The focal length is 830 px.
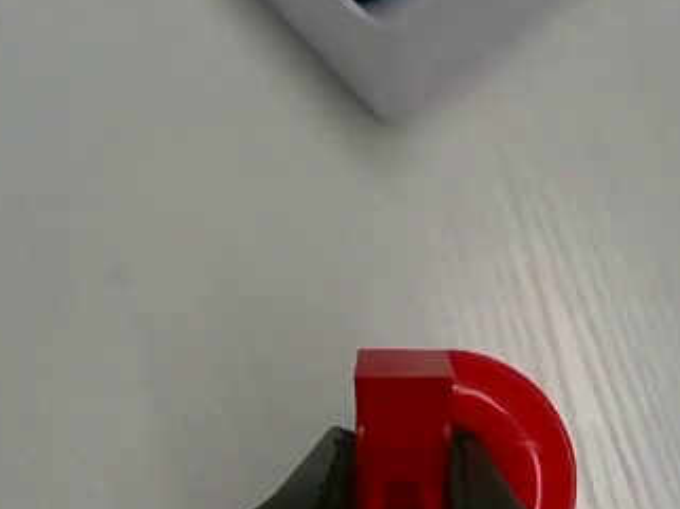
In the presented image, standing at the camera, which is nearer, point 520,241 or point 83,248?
point 520,241

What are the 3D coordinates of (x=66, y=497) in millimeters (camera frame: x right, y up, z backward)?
(-87, -78, -267)

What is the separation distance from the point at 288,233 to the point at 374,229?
0.094 ft

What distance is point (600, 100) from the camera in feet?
0.899

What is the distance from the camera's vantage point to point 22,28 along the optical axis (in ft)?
1.031

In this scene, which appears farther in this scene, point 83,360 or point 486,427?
point 83,360

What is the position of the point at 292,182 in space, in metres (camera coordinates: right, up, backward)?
(-0.015, 0.023, -0.283)

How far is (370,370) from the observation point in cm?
13.2

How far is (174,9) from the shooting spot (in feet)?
1.007

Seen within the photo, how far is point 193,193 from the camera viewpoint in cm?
28.8

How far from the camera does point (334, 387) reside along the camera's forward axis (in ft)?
0.862

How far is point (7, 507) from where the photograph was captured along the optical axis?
269 millimetres

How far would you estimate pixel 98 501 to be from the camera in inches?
10.44

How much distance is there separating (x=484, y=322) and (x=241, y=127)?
0.105 metres

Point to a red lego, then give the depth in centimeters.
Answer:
(404, 497), 12.5 centimeters

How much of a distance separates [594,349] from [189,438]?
13.2 centimetres

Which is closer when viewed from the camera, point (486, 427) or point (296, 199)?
point (486, 427)

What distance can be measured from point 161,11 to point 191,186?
0.065 m
